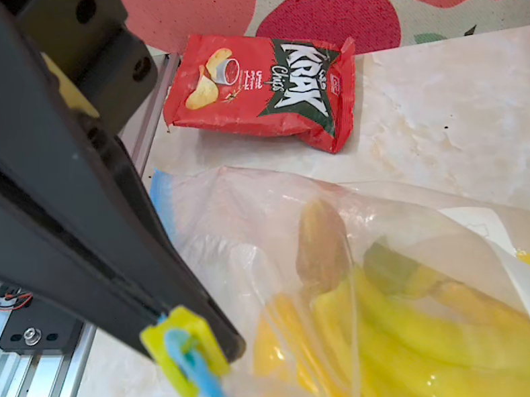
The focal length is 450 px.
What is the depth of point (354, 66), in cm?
48.4
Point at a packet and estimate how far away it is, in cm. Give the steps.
Position in the image: (255, 87)
Edges: (169, 91), (354, 95)
Apparent span = sqrt((354 - 169)^2 + (95 - 91)^2) = 185 px
Actual span: about 19.2 cm
Distance from the camera = focal length * actual span / apparent span = 450 * 19.2 / 185 = 46.7 cm
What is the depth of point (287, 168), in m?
0.438
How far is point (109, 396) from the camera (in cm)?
33.7
